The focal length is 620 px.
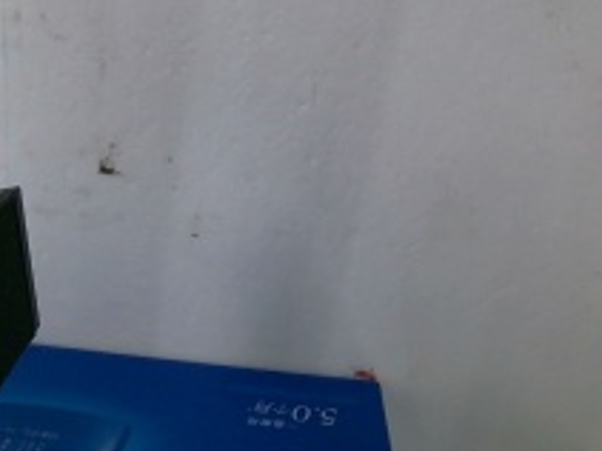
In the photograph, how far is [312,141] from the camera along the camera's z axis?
0.233 m

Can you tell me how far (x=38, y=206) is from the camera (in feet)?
0.798

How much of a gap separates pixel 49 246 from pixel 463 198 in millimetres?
165

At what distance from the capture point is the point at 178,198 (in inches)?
9.49

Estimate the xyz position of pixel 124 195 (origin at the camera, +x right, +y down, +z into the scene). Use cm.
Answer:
(-7.0, -1.2, 24.1)

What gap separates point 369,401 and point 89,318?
0.119m

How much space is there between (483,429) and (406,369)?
44 millimetres

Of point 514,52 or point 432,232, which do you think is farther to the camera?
point 432,232

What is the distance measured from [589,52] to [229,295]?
0.533 feet

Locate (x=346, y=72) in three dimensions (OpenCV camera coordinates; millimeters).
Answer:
(16, -56, 225)

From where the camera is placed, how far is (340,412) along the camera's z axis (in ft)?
0.779

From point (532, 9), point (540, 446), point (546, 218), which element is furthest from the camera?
point (540, 446)

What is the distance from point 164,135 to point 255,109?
0.036 m

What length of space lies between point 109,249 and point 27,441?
0.254 ft

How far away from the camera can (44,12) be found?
0.721 ft

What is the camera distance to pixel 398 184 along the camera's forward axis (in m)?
0.238

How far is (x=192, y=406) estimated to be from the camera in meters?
0.231

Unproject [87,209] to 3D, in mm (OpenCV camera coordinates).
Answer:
(-85, -6, 243)

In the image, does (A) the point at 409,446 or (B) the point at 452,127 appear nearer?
(B) the point at 452,127

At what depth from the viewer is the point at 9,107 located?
0.231 metres

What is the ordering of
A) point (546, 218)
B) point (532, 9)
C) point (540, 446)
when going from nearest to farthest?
1. point (532, 9)
2. point (546, 218)
3. point (540, 446)

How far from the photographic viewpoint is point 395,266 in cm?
24.8
